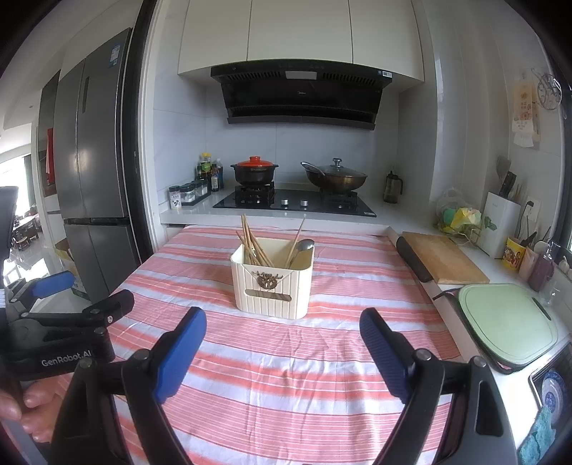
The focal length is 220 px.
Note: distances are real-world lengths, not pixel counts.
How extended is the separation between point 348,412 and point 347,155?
1.318m

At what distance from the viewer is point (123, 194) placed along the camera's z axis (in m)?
0.816

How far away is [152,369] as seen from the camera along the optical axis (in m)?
0.065

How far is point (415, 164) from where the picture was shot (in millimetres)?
945

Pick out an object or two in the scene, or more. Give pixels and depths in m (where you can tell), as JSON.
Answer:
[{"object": "table", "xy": [322, 376], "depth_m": 0.320}, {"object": "utensil holder", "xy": [272, 283], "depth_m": 0.411}, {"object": "chopsticks", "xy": [254, 247], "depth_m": 0.499}, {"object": "spoon", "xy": [306, 243], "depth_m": 0.490}, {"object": "wooden cutting board", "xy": [443, 258], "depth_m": 0.534}, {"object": "green board", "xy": [508, 322]}]

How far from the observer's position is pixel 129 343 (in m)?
0.338

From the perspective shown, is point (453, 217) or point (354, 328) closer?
point (354, 328)

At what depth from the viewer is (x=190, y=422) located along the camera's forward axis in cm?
22.4

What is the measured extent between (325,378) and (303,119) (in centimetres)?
124.0

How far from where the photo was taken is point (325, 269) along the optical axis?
2.049 feet

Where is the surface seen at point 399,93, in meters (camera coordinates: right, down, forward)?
(0.739, -0.968, 0.987)

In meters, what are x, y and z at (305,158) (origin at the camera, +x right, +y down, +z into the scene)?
(0.147, -0.546, 1.282)

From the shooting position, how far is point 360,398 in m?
0.272

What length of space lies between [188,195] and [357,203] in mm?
868

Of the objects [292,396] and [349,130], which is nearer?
[292,396]

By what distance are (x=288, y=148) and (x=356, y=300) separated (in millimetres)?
1075

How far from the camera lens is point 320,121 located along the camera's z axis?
110.4 cm

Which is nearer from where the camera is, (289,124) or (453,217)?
(453,217)
